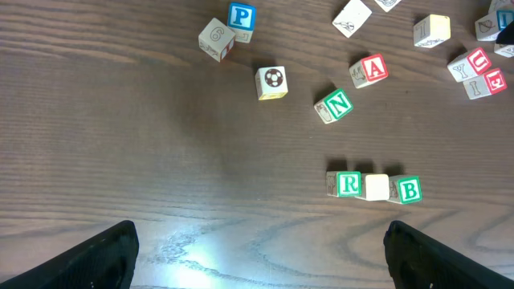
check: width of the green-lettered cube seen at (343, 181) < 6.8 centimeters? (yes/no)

yes

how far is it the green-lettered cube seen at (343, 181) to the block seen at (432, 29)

around 23.3 centimeters

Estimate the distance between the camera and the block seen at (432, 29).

around 33.4 centimeters

